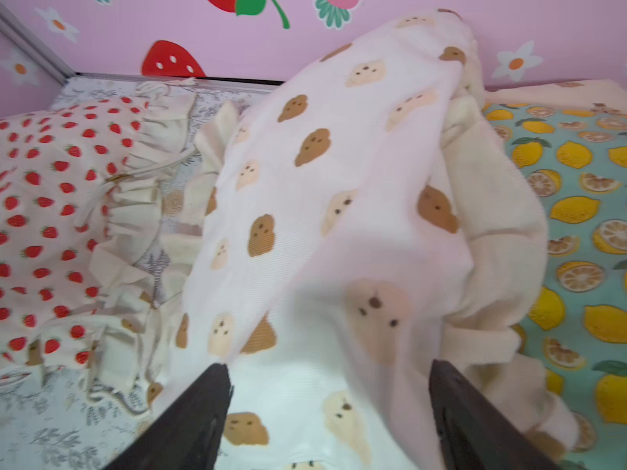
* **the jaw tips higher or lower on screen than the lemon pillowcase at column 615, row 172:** lower
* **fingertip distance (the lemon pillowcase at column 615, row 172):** 23.3cm
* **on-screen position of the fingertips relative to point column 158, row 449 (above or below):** above
